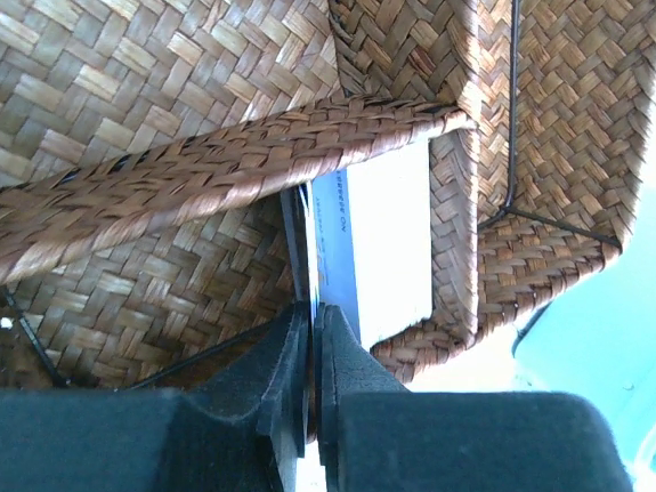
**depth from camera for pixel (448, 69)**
14.1 centimeters

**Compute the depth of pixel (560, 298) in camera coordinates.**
33.3 centimeters

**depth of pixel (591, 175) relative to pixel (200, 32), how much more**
6.2 centimeters

